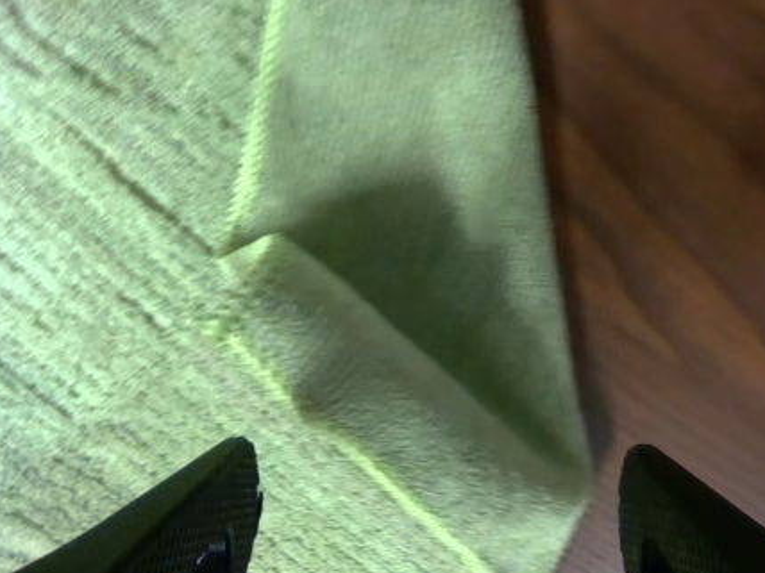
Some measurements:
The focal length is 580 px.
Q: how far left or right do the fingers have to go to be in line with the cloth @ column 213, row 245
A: Left: 61mm.
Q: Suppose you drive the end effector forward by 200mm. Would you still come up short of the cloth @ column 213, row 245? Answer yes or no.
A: No.
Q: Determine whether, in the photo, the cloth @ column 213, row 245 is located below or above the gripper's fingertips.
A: Above.
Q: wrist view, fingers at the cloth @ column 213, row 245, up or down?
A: Up.
